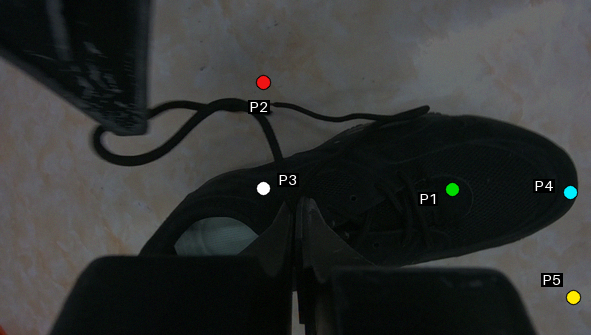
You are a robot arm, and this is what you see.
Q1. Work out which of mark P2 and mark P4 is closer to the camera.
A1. Mark P4.

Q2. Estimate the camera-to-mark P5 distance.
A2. 8.4 in.

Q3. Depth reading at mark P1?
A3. 6.6 in.

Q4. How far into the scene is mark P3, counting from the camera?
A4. 7.4 in.

